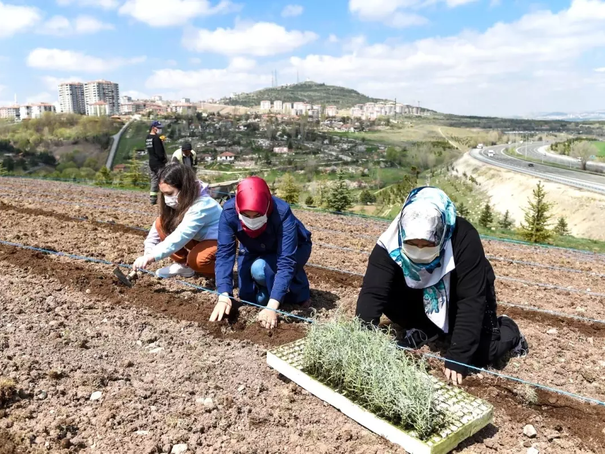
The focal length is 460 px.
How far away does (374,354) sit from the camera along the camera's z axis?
244 centimetres

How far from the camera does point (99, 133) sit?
6288cm

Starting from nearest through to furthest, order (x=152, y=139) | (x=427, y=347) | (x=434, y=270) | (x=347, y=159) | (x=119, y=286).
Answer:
(x=434, y=270) → (x=427, y=347) → (x=119, y=286) → (x=152, y=139) → (x=347, y=159)

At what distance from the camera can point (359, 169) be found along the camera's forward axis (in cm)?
6194

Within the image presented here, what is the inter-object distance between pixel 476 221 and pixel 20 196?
27.7 m

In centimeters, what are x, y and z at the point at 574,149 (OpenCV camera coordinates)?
(4097, -1162, 6986)

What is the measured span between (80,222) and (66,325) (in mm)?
4490

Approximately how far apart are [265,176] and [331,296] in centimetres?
4223

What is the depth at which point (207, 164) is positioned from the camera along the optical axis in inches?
2080

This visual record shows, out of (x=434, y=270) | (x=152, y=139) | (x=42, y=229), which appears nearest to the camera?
(x=434, y=270)

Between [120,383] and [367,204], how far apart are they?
3705 centimetres

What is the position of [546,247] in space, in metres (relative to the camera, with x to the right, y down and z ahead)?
(5.14, 0.44, 9.75)

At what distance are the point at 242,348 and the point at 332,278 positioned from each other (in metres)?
2.00

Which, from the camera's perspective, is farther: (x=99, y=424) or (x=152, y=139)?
(x=152, y=139)

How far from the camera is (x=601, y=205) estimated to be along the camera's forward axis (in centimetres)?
3043

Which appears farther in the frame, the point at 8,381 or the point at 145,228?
the point at 145,228

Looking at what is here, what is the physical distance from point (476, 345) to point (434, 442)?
0.77 metres

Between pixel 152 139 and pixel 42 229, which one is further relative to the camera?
pixel 152 139

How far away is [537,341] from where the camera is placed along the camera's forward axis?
3.65m

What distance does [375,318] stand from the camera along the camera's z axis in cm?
289

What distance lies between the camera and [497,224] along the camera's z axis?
29.6 metres

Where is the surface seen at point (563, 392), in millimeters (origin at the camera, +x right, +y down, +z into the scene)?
(1483, 938, 2632)

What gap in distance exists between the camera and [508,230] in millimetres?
22334
